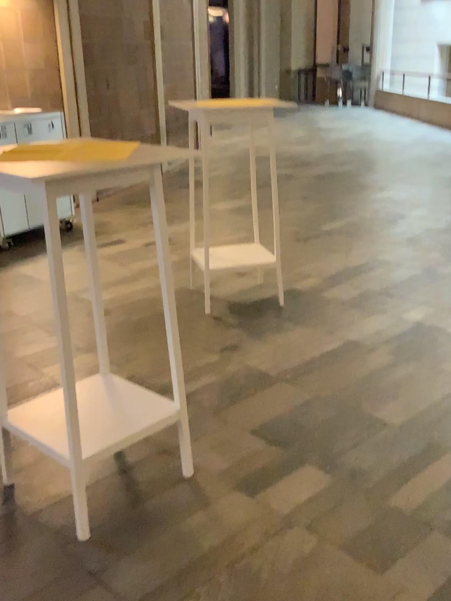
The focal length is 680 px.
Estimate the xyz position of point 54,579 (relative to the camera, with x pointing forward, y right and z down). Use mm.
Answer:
(2025, -517, 845)

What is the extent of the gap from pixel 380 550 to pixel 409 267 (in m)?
3.07

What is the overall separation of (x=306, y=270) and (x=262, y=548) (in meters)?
2.91

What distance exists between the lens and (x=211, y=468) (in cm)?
256

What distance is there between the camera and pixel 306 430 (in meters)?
2.79

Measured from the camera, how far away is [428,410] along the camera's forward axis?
9.57 ft

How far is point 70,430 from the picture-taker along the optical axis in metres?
2.11

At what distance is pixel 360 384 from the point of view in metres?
3.16

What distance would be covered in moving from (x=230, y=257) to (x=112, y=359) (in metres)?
0.94

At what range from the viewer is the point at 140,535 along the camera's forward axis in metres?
2.21

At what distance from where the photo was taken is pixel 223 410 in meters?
2.97

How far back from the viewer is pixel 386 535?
2.17 meters

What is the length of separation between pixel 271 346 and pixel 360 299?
94 cm

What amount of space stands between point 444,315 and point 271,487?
6.62ft

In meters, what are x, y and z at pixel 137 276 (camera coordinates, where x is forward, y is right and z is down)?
(4.84, -0.62, -0.17)

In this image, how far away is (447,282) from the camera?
4.55 metres

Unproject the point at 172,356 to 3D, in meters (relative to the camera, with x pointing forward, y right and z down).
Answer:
(2.26, -0.18, 0.19)
